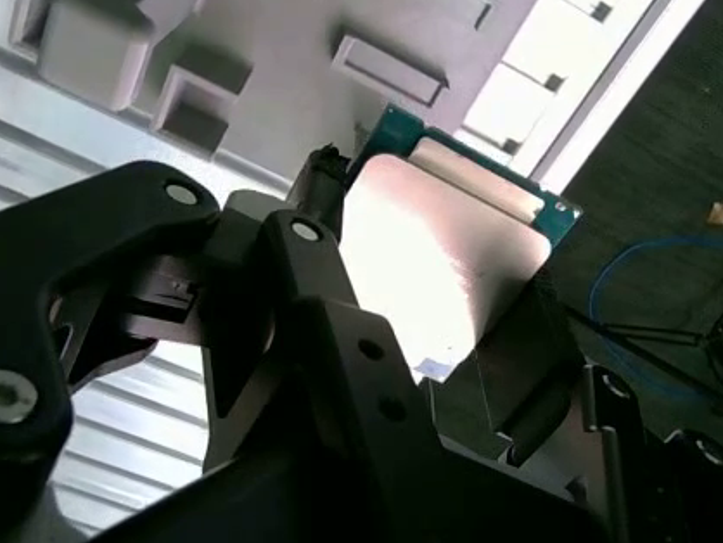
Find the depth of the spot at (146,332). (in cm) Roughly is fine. 11 cm
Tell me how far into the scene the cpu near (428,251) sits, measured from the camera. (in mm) 143 mm
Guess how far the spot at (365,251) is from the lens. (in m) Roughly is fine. 0.14 m
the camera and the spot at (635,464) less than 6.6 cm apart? No
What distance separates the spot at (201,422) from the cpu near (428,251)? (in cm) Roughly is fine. 39 cm
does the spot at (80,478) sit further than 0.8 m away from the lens No
